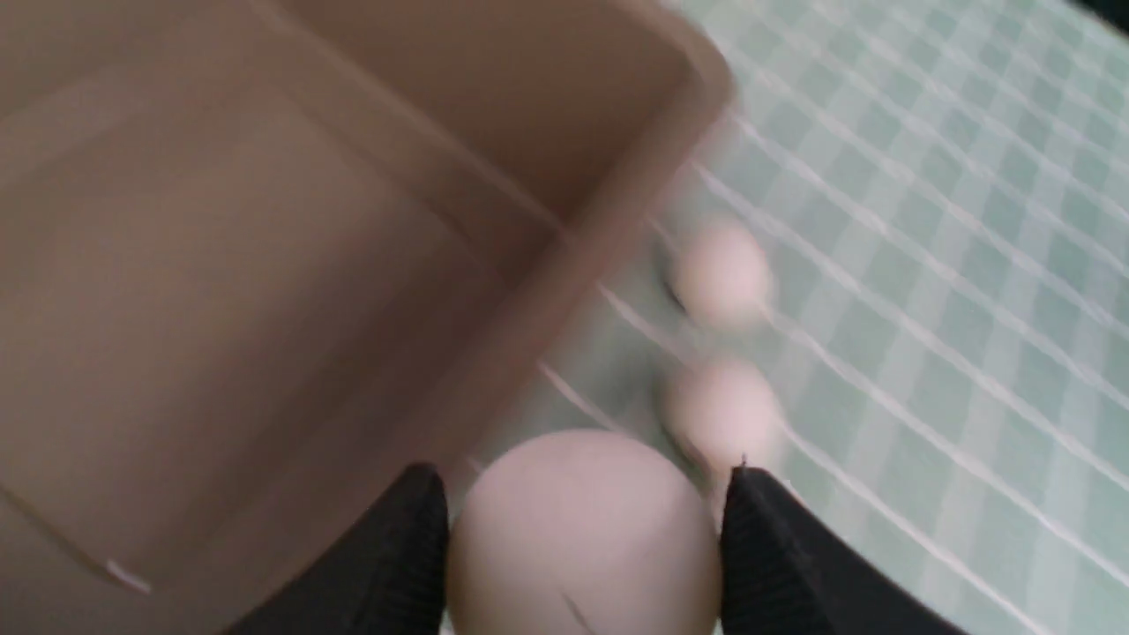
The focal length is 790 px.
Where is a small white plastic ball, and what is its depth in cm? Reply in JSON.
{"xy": [723, 276], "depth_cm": 33.2}
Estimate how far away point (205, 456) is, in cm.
24.0
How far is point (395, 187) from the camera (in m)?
0.31
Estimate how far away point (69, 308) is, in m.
0.25
